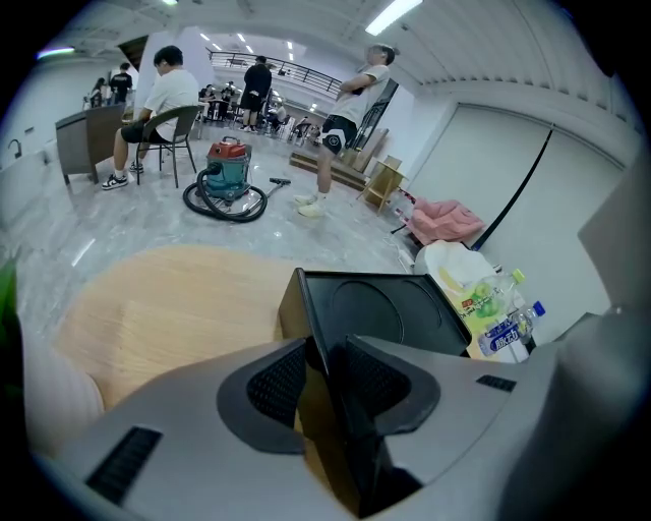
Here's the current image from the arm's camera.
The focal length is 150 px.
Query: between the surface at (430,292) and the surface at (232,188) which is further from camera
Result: surface at (232,188)
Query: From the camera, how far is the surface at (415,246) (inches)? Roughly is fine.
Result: 80
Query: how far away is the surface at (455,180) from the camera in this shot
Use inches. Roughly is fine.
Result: 69
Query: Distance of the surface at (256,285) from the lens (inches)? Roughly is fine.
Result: 8
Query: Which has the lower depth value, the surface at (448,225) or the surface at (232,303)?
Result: surface at (232,303)
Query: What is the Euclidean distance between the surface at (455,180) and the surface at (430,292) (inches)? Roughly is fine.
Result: 108
